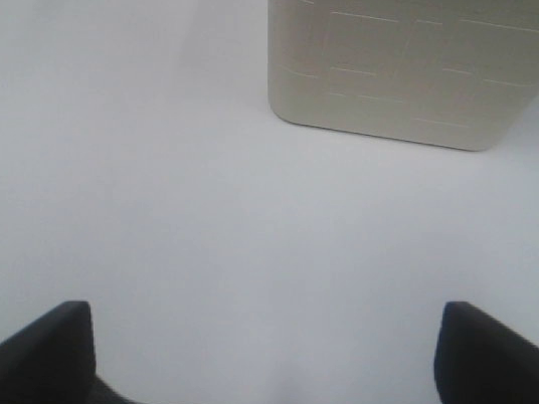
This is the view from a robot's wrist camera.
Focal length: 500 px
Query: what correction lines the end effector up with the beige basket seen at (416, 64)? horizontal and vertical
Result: 0.114 metres right, 0.038 metres up
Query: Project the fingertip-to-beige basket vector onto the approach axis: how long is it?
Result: 0.273 metres
